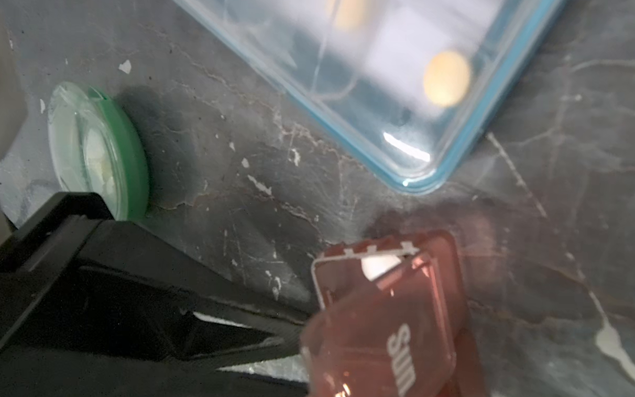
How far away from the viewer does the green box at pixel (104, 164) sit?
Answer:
19.1 centimeters
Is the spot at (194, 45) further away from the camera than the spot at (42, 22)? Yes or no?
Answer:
no
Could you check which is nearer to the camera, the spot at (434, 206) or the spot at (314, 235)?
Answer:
the spot at (434, 206)
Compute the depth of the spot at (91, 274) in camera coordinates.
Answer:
12.3 centimeters
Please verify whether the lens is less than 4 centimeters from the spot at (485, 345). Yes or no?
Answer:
no
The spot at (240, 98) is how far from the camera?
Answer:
14.3 centimeters
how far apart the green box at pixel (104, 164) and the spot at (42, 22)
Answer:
11.0 centimeters
